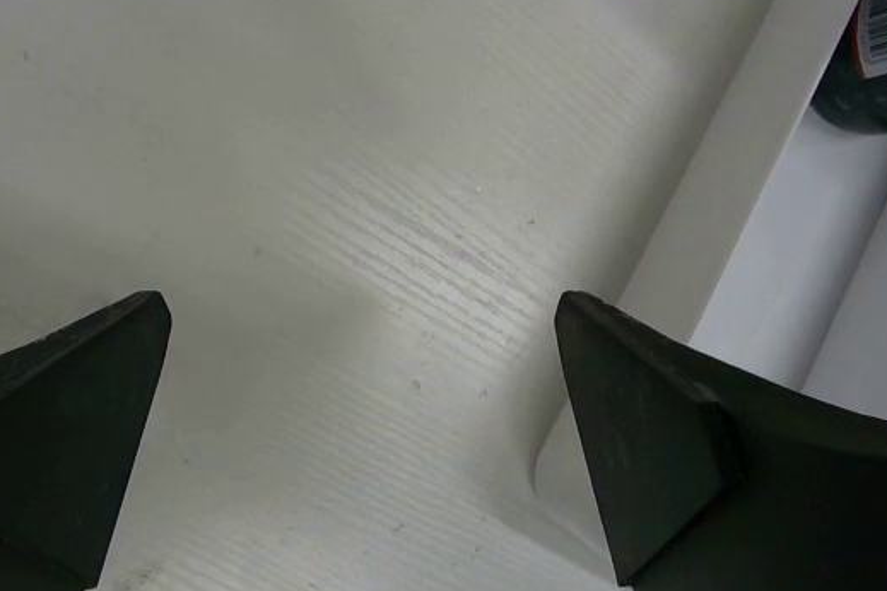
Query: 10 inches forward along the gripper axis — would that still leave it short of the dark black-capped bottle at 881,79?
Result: no
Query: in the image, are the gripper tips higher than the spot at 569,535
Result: yes
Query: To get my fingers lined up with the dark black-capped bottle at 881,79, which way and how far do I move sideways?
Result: right by 18.6 centimetres
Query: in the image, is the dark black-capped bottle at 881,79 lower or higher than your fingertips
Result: higher
